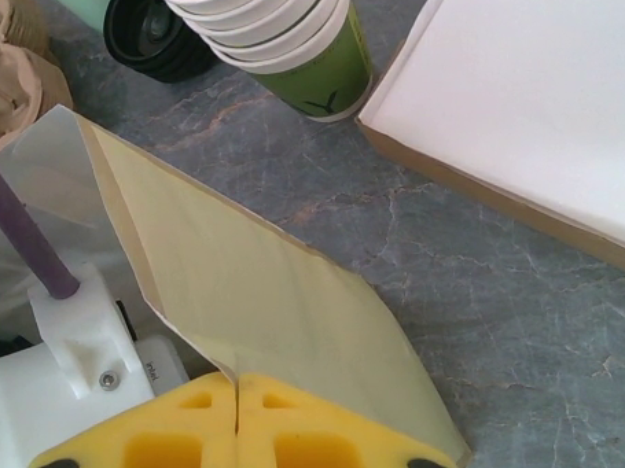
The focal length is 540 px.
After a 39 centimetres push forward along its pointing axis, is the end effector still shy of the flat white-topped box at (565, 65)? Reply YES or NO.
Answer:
NO.
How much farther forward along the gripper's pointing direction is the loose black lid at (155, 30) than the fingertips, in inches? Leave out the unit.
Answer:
15.1
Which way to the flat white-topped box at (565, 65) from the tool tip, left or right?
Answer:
right
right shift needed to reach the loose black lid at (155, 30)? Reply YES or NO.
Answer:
NO.
